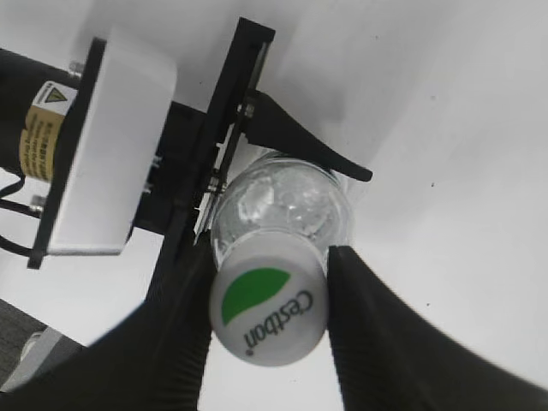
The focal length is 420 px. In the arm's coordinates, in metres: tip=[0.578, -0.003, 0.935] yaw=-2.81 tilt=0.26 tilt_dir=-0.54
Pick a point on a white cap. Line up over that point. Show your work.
White cap: pixel (266, 308)
Where the gripper would land: (272, 278)
Gap right in the picture ≈ 0.001 m
Gap up in the picture ≈ 0.001 m
Picture right, in the arm's axes = (cos(yaw), sin(yaw)) = (cos(-2.81), sin(-2.81)) = (-0.946, -0.326)
Picture up, in the arm's axes = (-sin(yaw), cos(yaw)) = (0.326, -0.946)
Move = gap right · picture right + gap up · picture up = 0.001 · (-0.946, -0.326) + 0.001 · (0.326, -0.946) = (-0.001, -0.001) m
Goal = tip + move = (0.578, -0.003) + (-0.001, -0.001) = (0.577, -0.004) m
Distance to move = √((-0.001)² + (-0.001)²) = 0.001 m
Lined up before the move (within 0.02 m)? 0.001 < 0.02, so yes
